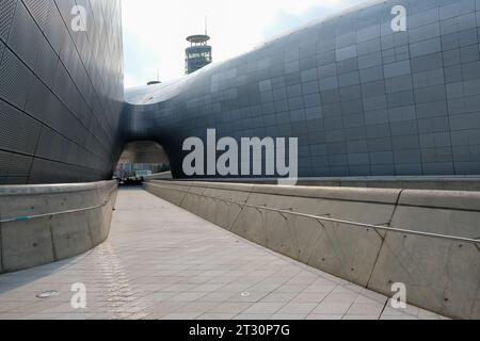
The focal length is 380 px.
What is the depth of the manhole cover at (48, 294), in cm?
613.7
